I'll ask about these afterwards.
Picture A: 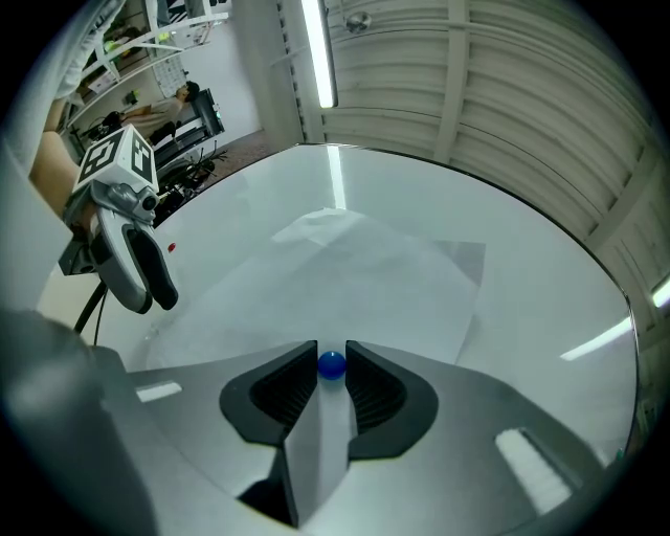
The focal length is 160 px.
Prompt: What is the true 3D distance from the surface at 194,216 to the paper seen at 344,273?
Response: 39.1 centimeters

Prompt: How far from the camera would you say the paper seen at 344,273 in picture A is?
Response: 13.8 centimeters

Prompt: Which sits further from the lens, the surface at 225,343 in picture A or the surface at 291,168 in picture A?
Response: the surface at 291,168 in picture A

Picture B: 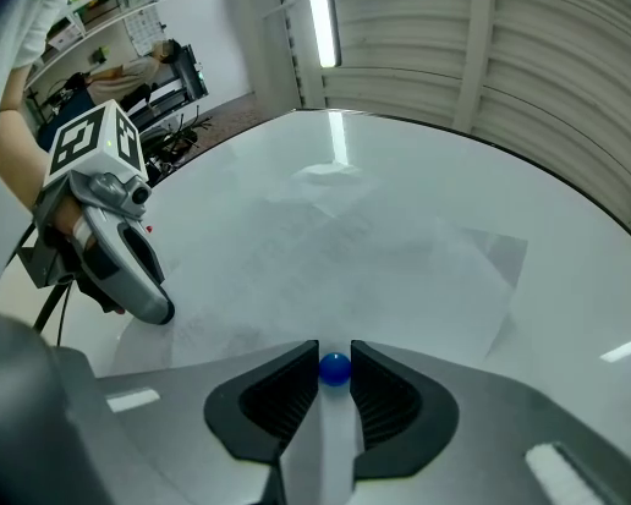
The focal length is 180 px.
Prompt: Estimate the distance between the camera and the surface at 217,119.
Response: 324.0 centimeters

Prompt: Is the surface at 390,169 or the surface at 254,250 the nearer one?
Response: the surface at 254,250

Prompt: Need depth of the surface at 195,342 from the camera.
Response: 12.4 centimeters

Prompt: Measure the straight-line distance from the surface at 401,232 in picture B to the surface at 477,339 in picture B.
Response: 9.8 centimeters

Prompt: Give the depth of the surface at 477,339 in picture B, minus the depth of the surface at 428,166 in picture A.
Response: -19.7 centimeters

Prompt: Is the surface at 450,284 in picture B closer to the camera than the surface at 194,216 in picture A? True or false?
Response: true

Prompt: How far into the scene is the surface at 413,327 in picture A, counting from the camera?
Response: 10.2 centimeters

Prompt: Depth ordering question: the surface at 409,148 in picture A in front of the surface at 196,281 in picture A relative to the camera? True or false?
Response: false

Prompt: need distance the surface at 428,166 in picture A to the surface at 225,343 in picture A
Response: 43.9 centimeters

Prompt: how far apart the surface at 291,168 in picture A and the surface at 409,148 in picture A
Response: 144.1 centimeters

